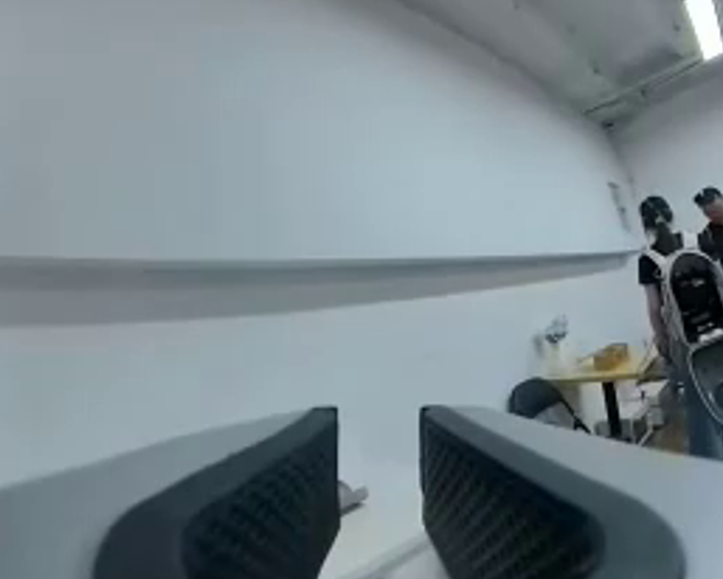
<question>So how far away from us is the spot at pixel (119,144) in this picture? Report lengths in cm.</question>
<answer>108.1 centimeters from the camera.</answer>
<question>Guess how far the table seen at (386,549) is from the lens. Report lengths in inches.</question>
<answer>35.6 inches or so.</answer>
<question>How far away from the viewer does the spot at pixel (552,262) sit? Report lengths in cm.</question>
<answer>Roughly 296.2 centimeters.</answer>
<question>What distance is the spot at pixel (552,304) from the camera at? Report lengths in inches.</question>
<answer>The spot at pixel (552,304) sits about 111.0 inches away.</answer>
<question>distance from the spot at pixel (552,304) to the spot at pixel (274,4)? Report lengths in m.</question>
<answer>Roughly 2.527 meters.</answer>
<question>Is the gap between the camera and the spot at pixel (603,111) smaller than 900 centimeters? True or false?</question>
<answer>true</answer>
